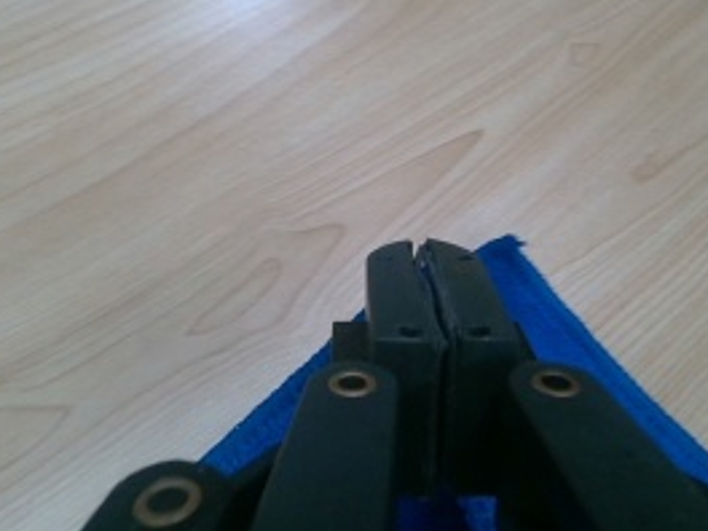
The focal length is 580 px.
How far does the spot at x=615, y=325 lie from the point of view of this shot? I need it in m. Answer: 0.194
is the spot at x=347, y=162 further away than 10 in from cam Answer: No
